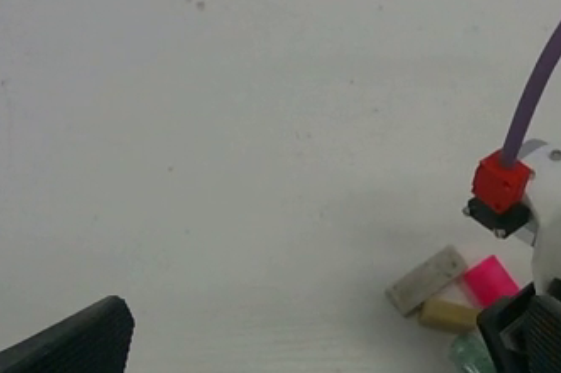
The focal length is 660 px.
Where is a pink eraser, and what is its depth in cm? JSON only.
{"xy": [487, 279], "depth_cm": 41.9}
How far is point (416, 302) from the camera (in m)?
0.410
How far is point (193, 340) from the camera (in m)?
0.389
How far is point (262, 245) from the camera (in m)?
0.417
